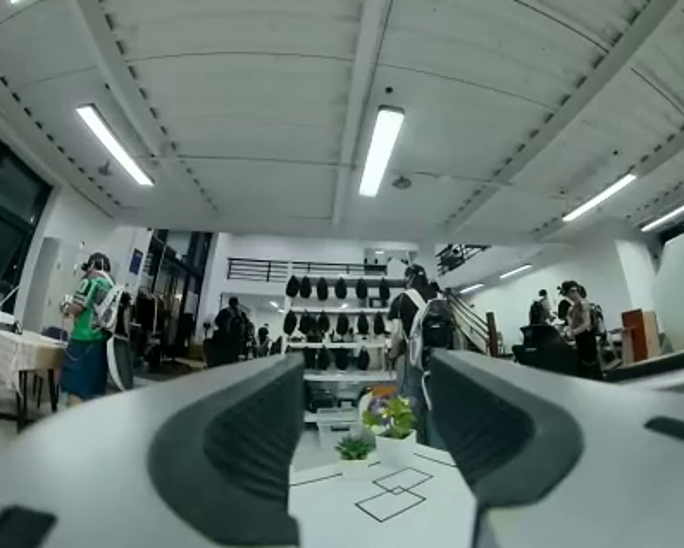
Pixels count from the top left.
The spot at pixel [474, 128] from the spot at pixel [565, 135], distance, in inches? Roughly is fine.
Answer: 42 inches
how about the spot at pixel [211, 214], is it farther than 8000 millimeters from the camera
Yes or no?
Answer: No
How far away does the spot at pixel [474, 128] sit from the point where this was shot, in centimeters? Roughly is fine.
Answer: 198 centimeters
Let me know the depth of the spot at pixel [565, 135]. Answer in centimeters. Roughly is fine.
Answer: 183 centimeters
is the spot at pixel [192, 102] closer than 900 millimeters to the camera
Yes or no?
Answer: No
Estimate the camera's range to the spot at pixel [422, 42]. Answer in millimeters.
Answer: 1259 millimeters
